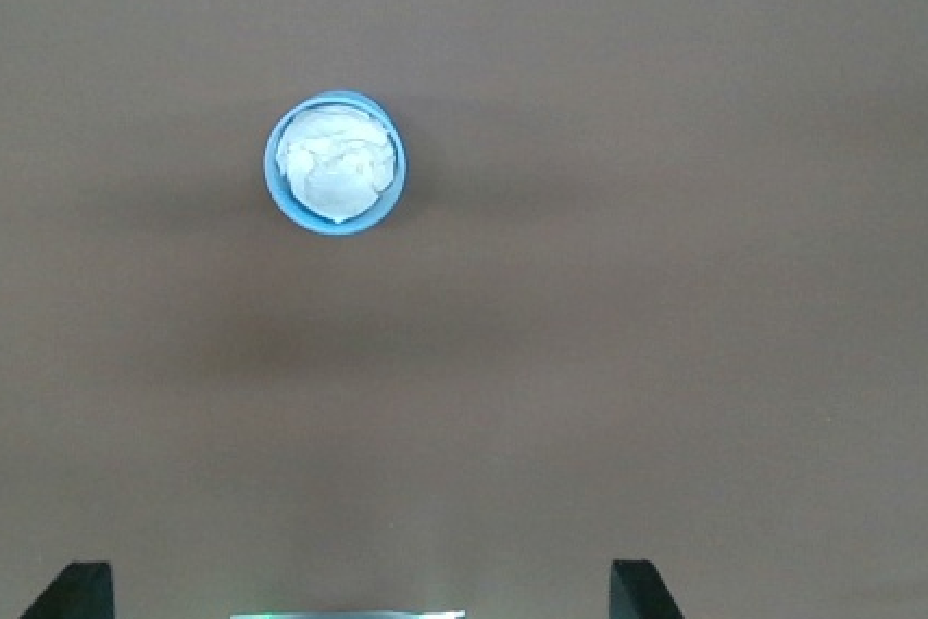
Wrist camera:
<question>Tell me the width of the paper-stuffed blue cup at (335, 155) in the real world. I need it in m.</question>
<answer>I'd say 0.082m.</answer>
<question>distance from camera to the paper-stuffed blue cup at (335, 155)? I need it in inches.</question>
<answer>It's 19.6in away.</answer>
